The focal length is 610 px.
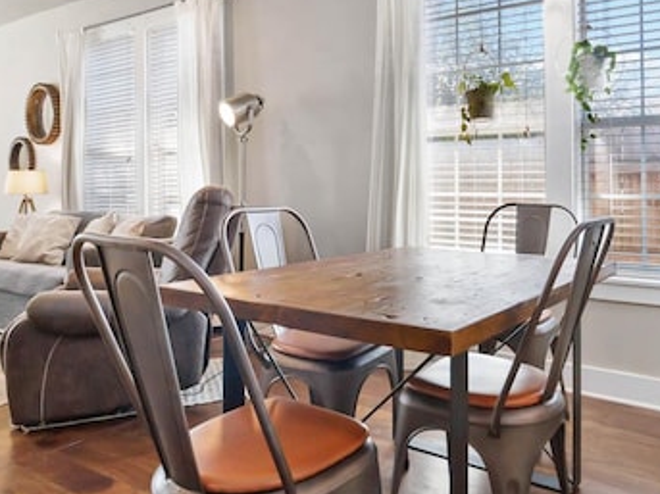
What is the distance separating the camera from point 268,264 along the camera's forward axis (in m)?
2.61

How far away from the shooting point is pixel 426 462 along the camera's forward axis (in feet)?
7.73

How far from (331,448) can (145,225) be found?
9.86 feet

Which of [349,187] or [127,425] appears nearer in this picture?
[127,425]

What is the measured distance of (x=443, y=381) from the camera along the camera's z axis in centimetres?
159

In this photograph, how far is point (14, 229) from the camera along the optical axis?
542 cm

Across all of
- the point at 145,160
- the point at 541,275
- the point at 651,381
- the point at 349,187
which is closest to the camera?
the point at 541,275

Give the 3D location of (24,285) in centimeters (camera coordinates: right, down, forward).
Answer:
(-204, 24, 443)

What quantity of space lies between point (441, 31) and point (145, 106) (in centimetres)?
274

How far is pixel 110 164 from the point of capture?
5457 millimetres

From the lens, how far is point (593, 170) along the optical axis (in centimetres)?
283

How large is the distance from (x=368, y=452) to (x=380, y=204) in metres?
2.24

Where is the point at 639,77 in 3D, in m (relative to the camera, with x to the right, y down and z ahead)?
(1.46, -0.80, 2.64)

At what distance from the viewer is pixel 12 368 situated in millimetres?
2809

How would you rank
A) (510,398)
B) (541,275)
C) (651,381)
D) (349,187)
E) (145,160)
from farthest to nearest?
1. (145,160)
2. (349,187)
3. (651,381)
4. (541,275)
5. (510,398)

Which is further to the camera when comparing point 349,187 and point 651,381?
point 349,187

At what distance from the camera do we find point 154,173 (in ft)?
16.6

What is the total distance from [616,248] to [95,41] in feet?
15.4

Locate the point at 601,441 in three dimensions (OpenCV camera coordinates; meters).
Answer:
(1.12, 0.80, 2.43)

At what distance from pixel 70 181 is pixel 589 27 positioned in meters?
4.58

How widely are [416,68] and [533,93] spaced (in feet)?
2.21

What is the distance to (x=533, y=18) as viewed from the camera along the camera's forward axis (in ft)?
9.62
